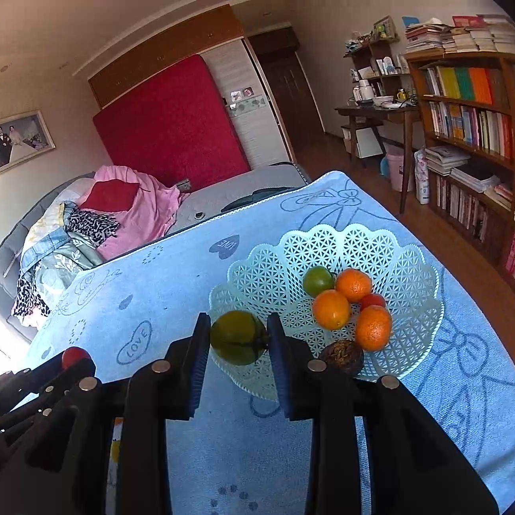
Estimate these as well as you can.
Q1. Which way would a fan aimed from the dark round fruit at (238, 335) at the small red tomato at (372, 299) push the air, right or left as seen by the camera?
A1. right

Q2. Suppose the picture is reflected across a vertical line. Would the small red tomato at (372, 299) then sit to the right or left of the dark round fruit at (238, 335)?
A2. left

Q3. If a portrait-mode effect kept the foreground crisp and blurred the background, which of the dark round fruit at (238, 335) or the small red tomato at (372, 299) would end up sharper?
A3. the dark round fruit

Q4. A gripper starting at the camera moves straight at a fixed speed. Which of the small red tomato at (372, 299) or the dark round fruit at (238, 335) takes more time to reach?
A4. the small red tomato

